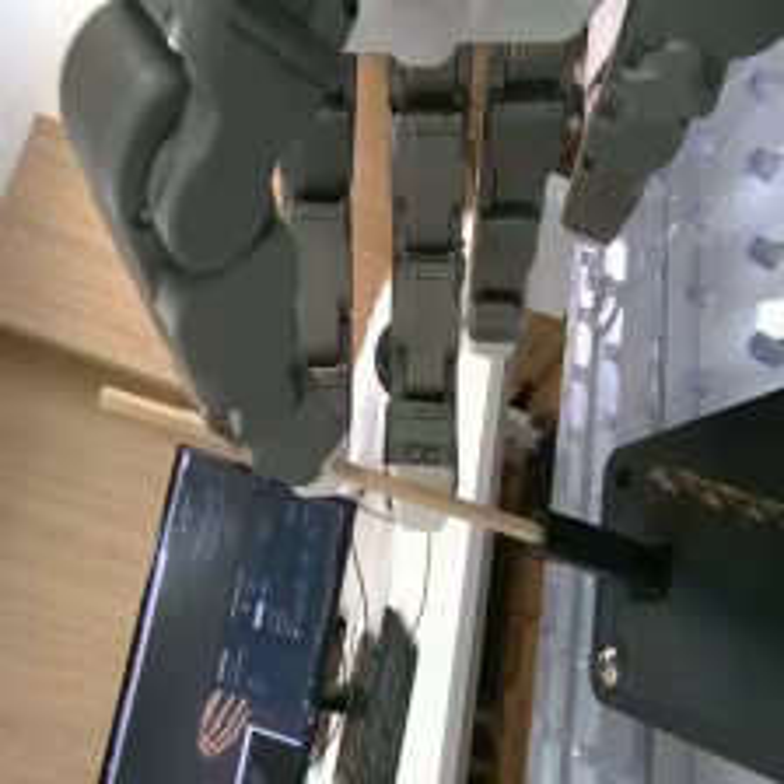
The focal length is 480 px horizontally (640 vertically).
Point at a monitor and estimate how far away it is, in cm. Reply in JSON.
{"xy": [225, 670], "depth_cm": 80.6}
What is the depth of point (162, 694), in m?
0.798
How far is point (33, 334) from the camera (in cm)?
223.7
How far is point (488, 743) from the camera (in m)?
1.731
